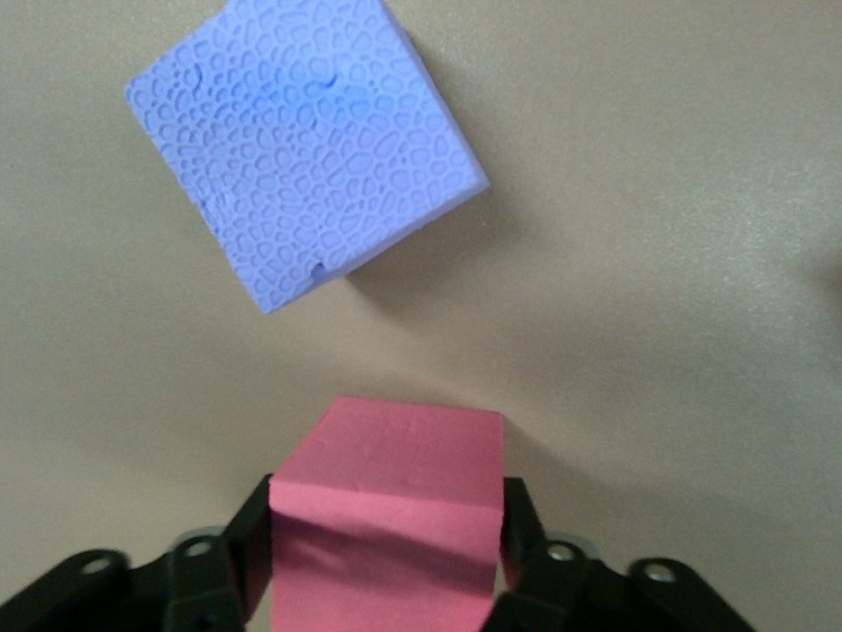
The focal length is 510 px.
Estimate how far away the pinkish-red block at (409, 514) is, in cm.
12.9
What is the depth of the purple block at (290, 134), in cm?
11.1
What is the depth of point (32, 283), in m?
0.192
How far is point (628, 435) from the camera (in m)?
0.176
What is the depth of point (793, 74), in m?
0.145
